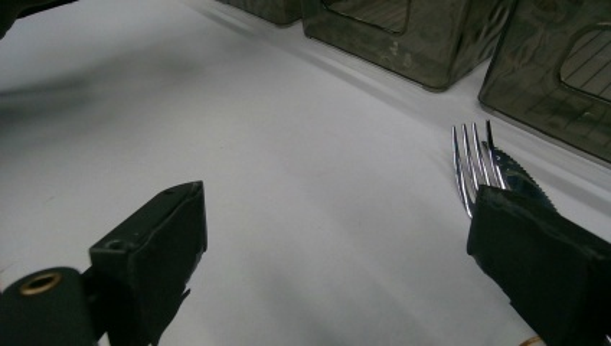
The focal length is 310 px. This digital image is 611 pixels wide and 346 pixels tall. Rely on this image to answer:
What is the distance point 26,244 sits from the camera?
0.172 metres

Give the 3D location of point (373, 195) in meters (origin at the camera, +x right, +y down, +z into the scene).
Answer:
(0.036, 0.012, 0.165)

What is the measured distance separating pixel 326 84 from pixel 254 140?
0.073 m

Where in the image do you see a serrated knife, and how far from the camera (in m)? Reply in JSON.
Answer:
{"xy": [518, 173], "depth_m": 0.161}

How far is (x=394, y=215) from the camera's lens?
15.5 cm

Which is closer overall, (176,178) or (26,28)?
(176,178)

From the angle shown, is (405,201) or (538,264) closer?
(538,264)

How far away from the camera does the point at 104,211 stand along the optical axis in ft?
0.592

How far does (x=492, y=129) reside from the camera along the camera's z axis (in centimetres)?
18.6

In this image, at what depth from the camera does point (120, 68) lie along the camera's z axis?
0.293m

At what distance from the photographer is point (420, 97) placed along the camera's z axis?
212mm

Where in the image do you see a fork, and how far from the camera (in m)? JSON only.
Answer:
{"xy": [469, 163], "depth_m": 0.170}

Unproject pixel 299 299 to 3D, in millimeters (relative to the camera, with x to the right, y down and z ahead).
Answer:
(-3, 54, 134)

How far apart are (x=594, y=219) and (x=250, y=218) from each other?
16.2 centimetres

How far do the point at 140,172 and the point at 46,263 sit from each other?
6.7 cm

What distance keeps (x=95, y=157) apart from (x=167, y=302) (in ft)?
0.611

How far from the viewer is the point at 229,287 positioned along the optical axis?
142 mm

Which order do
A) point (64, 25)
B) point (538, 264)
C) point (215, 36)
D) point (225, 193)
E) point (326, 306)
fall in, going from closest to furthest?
1. point (538, 264)
2. point (326, 306)
3. point (225, 193)
4. point (215, 36)
5. point (64, 25)

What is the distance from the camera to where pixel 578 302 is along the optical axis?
6.0 centimetres
